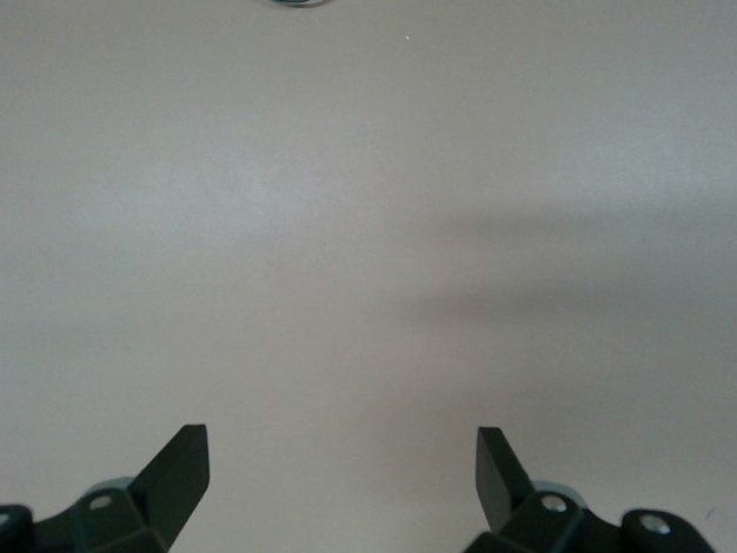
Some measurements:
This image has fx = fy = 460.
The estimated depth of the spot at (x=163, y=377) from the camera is 57.9 cm.
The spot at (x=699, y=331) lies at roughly 53.6 cm from the camera.
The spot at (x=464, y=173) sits 52.5 cm from the camera.
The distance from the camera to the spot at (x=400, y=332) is 55.6 cm.
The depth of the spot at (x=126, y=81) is 53.2 cm.
